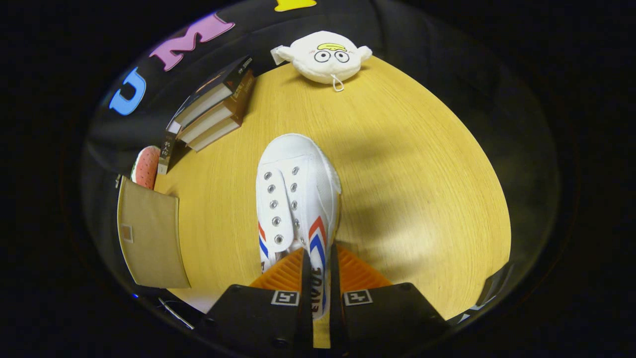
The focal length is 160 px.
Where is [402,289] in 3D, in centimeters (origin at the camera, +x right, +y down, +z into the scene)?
(4.3, 6.3, 6.1)

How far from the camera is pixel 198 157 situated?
0.333m

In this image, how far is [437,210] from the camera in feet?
0.461

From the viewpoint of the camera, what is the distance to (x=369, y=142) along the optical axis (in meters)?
0.196

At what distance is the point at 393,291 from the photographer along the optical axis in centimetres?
6.1

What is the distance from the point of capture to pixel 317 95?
0.879 ft

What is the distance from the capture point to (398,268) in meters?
0.133

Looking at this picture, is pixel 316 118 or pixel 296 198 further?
pixel 316 118

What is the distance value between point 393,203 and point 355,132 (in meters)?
0.120

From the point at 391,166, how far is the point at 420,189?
4.5 centimetres

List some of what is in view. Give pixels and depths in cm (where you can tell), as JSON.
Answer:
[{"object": "wooden table", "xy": [407, 174], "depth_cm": 16.6}, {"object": "tan storage box", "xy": [148, 233]}, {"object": "white canvas shoe", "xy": [298, 189], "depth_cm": 14.3}]

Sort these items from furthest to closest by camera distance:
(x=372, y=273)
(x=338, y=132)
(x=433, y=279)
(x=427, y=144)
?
(x=338, y=132)
(x=427, y=144)
(x=433, y=279)
(x=372, y=273)

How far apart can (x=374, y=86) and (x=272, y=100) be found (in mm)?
223

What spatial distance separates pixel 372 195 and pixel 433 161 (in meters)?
0.090

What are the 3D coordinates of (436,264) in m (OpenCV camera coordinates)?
(0.119, 0.095, 0.119)

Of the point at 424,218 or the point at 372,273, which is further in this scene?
the point at 424,218

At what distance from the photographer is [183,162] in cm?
36.5

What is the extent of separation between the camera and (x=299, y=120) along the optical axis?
252 millimetres
